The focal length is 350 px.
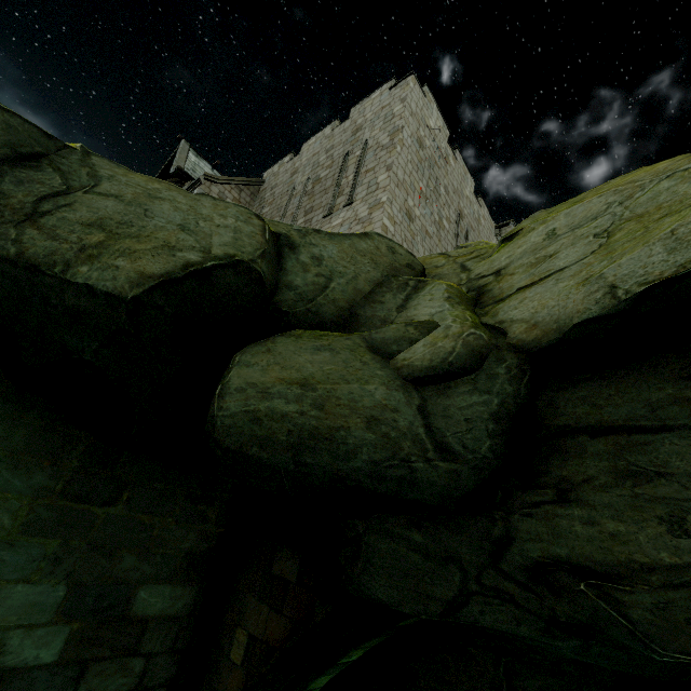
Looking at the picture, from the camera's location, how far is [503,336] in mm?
3891

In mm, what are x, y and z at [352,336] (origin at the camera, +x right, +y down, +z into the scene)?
(90, -118, 4426)

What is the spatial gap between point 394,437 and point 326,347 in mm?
1321

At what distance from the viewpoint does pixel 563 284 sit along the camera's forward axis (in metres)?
3.61

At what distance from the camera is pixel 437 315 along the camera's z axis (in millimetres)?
4328

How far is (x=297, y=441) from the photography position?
353cm

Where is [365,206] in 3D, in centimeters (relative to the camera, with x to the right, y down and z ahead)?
(63, -436, 1085)

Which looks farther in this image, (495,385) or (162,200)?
(162,200)

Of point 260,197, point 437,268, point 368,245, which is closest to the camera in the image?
point 368,245

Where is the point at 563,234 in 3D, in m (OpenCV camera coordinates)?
(2.64, -1.35, 4.20)

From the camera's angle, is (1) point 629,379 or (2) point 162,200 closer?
(1) point 629,379

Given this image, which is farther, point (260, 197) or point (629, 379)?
point (260, 197)

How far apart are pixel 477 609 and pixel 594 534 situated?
4.50 feet

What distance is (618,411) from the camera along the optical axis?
338 cm

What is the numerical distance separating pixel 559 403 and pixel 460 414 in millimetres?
1055

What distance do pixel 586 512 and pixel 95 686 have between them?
6472 mm

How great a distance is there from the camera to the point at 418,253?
11055 mm

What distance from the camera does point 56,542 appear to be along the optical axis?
14.7 ft

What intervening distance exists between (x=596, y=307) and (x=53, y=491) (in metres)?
6.65

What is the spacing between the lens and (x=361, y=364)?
13.4ft

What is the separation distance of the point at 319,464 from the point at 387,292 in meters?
2.63

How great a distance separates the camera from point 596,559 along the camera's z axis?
125 inches

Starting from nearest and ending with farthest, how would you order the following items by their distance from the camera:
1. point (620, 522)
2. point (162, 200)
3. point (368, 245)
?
1. point (620, 522)
2. point (162, 200)
3. point (368, 245)
